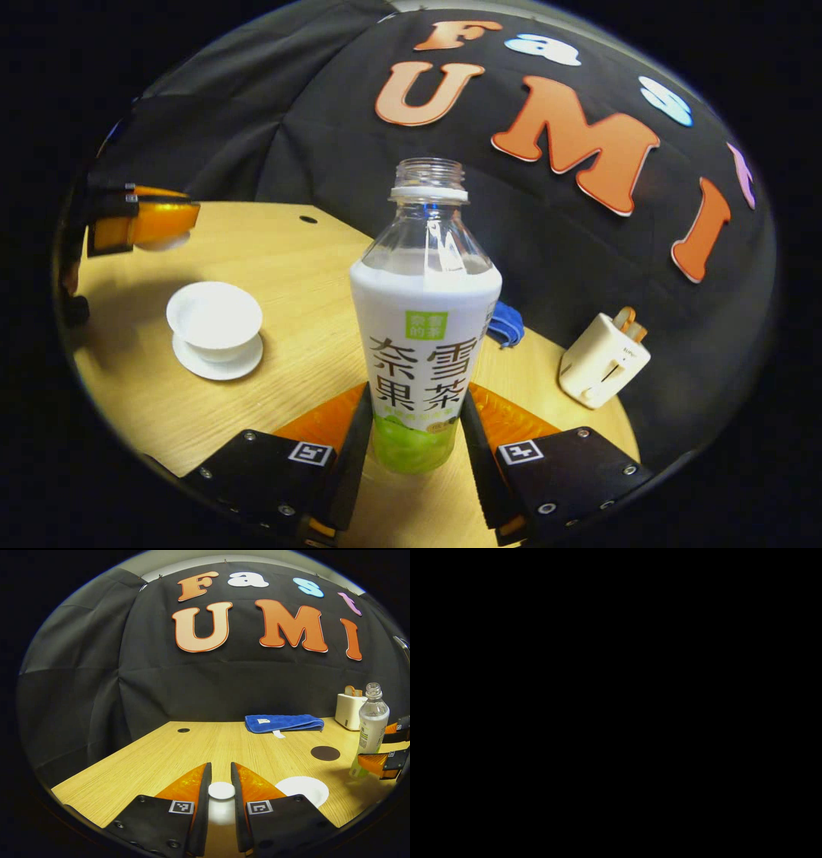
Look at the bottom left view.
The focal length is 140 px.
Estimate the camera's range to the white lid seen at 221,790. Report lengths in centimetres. ~9 centimeters.
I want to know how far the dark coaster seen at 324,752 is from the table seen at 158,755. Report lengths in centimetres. ~51 centimeters.
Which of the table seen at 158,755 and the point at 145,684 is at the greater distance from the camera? The point at 145,684.
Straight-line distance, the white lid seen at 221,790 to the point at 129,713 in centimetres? ~77 centimeters.
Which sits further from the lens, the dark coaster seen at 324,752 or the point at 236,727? The point at 236,727.
